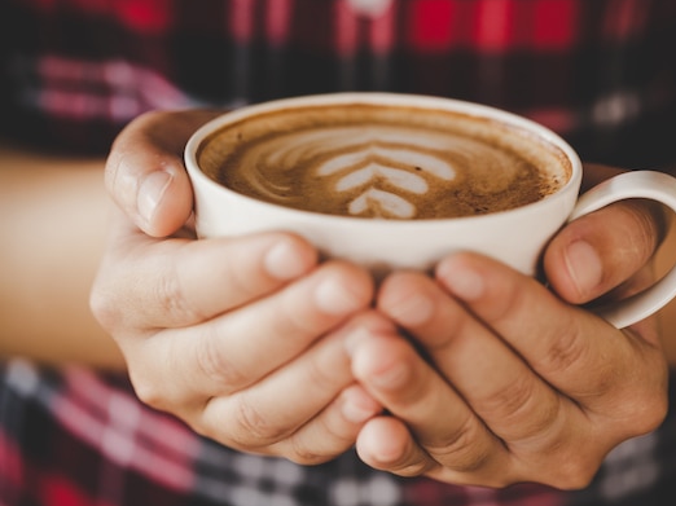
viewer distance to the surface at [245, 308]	0.28 meters
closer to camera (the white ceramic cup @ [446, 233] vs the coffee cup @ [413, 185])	the white ceramic cup
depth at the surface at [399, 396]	0.28 meters
